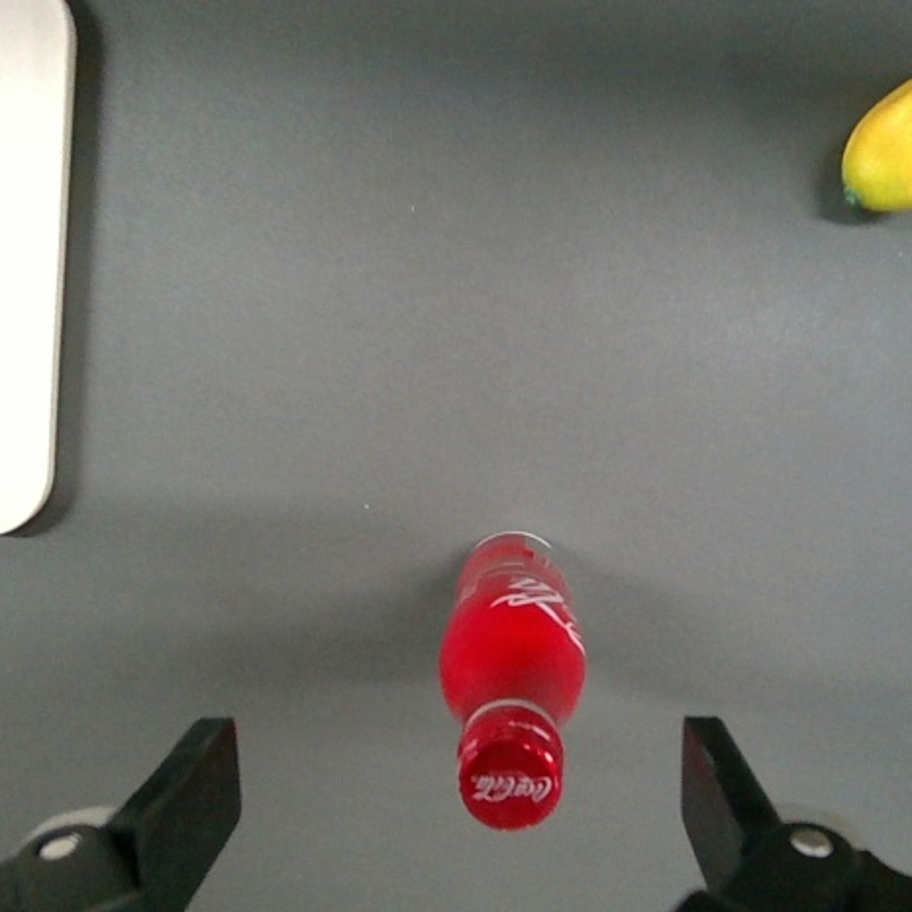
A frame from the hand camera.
Distance from the claw tips to the bottle is estimated at 3 inches.
